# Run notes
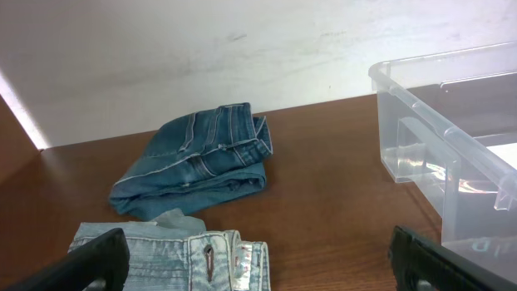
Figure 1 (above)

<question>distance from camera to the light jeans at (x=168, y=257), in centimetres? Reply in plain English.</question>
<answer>I'd say 25.0 centimetres.</answer>
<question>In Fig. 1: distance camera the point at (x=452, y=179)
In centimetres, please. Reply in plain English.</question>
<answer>Roughly 20.1 centimetres from the viewpoint.</answer>
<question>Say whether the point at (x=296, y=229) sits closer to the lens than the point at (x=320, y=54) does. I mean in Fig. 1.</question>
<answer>yes</answer>
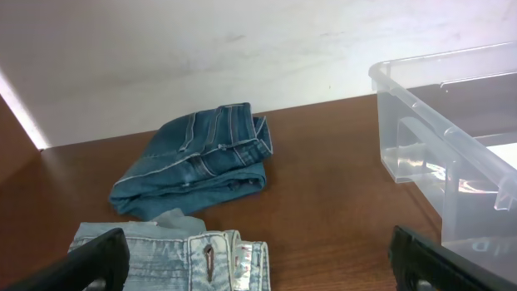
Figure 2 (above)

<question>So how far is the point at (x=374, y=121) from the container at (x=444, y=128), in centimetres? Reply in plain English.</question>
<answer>Straight line: 31.6 centimetres.</answer>
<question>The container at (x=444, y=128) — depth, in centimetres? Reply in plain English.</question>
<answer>Estimated at 20.0 centimetres.</answer>
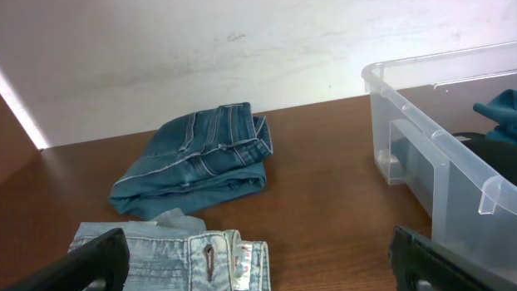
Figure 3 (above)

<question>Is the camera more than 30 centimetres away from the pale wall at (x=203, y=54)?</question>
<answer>yes</answer>
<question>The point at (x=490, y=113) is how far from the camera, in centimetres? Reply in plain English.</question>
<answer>It's about 33.3 centimetres away.</answer>
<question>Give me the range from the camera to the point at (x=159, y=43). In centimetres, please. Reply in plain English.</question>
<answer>56.0 centimetres or so.</answer>
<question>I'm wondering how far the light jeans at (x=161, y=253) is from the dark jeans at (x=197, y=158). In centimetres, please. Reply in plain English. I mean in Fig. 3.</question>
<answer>The distance is about 14.5 centimetres.</answer>
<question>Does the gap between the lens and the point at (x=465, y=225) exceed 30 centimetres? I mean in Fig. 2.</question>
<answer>no</answer>
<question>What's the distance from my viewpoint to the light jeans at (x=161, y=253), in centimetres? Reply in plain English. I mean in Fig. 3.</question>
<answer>Around 25.4 centimetres.</answer>
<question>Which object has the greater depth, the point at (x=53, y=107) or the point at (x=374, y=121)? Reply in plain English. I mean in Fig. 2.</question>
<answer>the point at (x=53, y=107)</answer>
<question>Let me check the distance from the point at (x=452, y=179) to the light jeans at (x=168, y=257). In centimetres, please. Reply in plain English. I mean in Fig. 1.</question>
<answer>About 24.9 centimetres apart.</answer>
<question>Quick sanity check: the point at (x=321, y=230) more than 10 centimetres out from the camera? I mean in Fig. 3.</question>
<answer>yes</answer>
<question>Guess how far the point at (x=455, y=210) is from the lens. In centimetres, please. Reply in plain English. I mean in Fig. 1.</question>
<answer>Maybe 21.7 centimetres.</answer>
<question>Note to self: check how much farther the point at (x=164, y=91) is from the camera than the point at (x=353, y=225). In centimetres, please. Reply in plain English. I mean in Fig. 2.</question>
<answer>The gap is 30.3 centimetres.</answer>
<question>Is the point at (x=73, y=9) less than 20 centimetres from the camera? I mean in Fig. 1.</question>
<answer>no</answer>
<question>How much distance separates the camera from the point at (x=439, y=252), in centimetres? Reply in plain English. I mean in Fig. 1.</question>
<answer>That's 7.1 centimetres.</answer>
